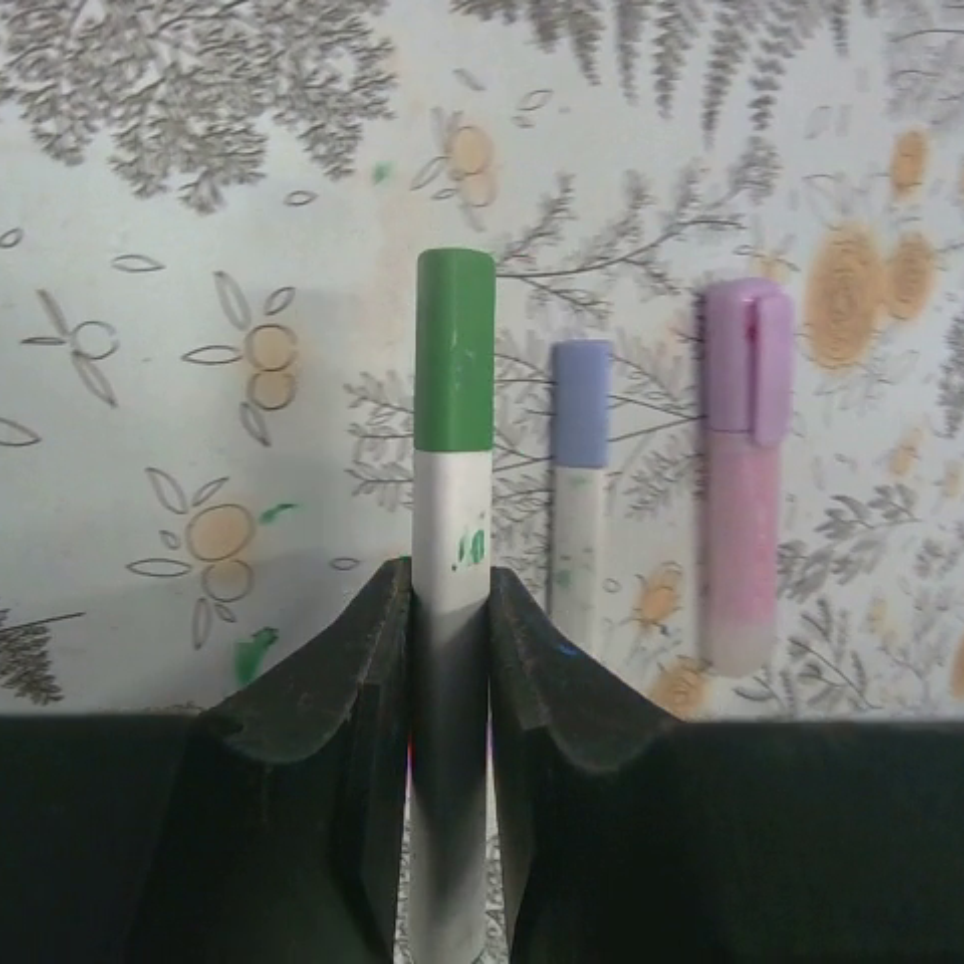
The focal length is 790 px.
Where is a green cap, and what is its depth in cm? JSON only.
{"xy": [456, 276], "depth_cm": 11.5}
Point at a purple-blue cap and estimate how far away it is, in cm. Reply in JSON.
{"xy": [581, 362], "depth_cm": 18.8}
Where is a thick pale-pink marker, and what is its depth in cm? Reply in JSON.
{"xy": [746, 312], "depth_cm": 20.7}
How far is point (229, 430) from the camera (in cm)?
14.9
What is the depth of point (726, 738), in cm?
3.4
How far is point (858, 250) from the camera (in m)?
0.255
